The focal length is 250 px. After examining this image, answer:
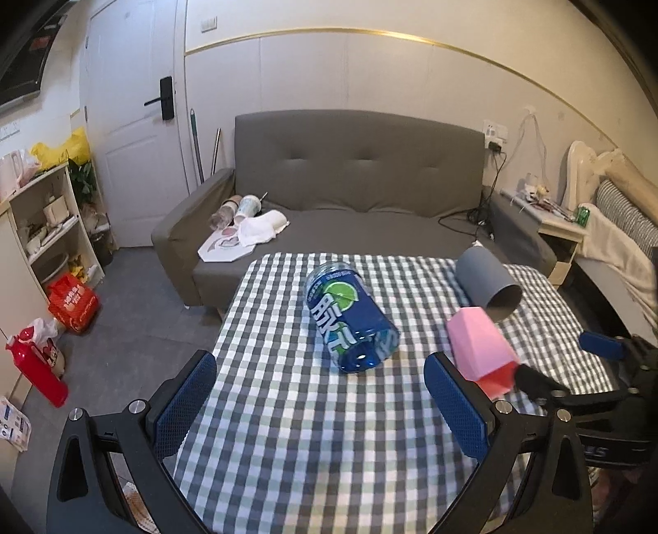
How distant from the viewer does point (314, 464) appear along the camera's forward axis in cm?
17.1

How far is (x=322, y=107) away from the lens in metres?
0.954

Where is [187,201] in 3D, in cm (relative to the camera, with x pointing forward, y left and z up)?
(83.5, 50.5, 30.5)

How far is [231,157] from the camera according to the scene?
1120 mm

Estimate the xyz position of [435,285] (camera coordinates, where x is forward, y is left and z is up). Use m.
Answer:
(0.352, -0.172, -0.006)

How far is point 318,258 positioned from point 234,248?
51.8cm

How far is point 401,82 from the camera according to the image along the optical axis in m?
0.840

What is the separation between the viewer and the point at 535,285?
356 mm

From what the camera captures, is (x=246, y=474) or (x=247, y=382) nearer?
(x=246, y=474)

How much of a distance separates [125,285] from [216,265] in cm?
90.7

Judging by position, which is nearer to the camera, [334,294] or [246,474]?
[246,474]

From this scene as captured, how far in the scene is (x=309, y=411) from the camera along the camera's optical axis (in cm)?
21.2

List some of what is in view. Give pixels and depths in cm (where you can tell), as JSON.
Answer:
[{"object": "checkered tablecloth", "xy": [313, 431], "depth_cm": 19.6}, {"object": "grey sofa", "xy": [350, 181], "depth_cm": 103.1}, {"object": "pink cup", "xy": [481, 349], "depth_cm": 20.0}, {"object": "blue printed cup", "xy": [350, 318], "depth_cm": 22.3}, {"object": "bedside stand", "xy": [551, 222]}, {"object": "shelf", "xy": [45, 222]}]

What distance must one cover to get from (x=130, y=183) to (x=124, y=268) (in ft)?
1.834

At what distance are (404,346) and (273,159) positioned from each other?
100.4 cm

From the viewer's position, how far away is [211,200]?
0.918m

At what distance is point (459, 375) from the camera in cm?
8.5

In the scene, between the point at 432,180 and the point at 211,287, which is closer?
the point at 211,287
